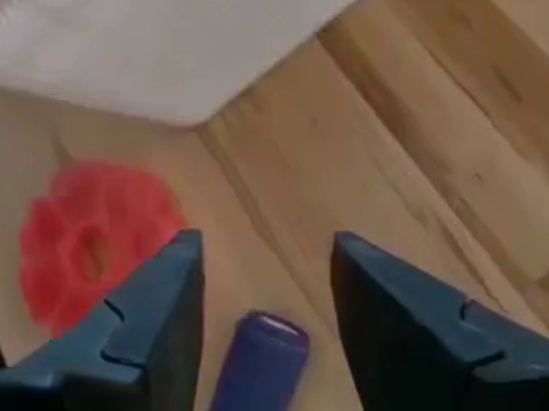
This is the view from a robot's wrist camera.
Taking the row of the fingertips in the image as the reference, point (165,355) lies below it.
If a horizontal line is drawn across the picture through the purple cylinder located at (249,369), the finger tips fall above it.
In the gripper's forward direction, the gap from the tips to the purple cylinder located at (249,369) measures 14.7 cm.
